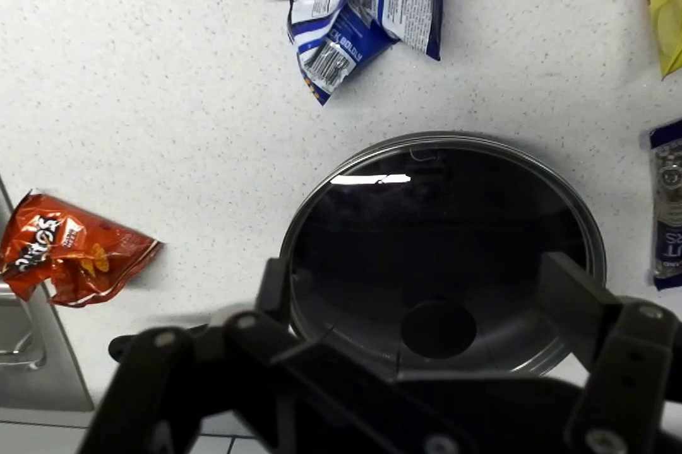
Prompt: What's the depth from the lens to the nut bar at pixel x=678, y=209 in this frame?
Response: 39.0 cm

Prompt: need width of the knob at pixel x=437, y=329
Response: 5.8 cm

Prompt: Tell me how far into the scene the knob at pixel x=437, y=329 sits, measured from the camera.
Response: 36.0 cm

